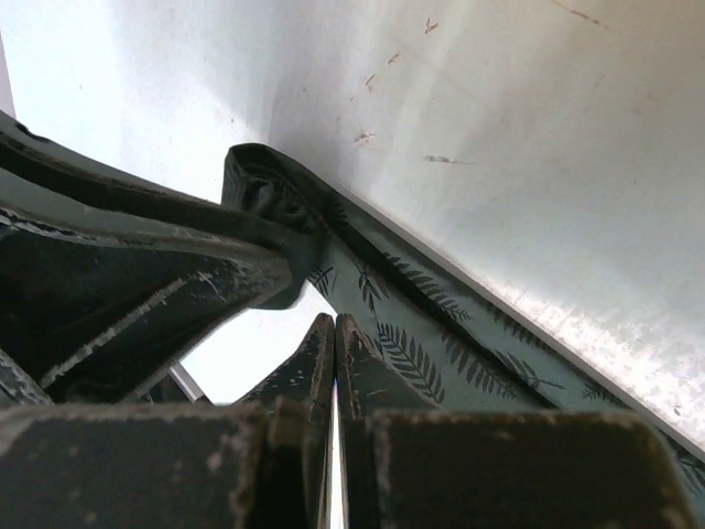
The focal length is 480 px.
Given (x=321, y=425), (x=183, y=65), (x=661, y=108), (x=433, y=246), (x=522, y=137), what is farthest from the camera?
(x=183, y=65)

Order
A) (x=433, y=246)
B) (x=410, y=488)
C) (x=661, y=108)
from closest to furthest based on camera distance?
(x=410, y=488)
(x=661, y=108)
(x=433, y=246)

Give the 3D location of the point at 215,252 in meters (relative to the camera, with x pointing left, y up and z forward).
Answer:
(0.039, 0.003, 0.133)

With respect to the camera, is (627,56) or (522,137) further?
(522,137)

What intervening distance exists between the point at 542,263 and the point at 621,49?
0.058 meters

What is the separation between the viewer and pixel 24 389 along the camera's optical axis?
109 millimetres

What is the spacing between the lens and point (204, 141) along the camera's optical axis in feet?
0.753

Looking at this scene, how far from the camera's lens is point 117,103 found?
10.81 inches

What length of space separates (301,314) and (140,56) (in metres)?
0.157

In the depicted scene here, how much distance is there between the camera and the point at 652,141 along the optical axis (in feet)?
0.363

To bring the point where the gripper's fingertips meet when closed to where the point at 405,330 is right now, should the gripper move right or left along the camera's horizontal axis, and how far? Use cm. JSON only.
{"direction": "right", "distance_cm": 2.5}

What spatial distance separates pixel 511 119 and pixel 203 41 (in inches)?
5.62

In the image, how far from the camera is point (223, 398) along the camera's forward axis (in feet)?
1.070

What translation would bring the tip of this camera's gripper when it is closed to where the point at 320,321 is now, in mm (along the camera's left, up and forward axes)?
(4, 2, -15)

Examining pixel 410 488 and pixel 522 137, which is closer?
pixel 410 488

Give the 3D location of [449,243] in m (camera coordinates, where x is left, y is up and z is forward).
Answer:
(-0.032, 0.007, 0.157)

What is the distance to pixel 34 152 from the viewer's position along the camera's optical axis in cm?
12.8

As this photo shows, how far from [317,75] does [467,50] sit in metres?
0.059

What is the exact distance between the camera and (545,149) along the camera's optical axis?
0.127 metres

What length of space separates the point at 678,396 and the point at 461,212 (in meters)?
0.077

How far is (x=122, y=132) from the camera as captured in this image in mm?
283

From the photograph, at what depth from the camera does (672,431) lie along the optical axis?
0.131 meters

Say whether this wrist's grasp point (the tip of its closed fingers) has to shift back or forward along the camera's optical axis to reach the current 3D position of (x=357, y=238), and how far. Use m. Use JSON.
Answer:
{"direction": "forward", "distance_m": 0.027}

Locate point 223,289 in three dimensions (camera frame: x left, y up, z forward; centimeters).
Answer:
(3.8, -0.7, 13.8)

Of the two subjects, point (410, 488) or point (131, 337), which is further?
point (131, 337)

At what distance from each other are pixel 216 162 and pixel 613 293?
17.8 cm

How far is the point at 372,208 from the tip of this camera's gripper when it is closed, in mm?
47
